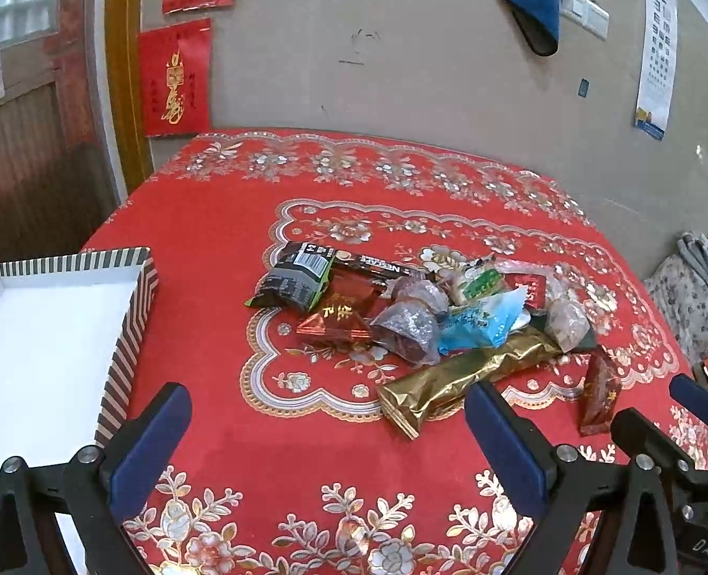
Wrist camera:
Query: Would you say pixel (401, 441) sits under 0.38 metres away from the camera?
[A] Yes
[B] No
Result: A
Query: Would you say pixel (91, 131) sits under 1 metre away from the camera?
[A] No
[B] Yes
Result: B
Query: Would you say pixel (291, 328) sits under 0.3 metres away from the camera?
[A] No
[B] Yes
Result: B
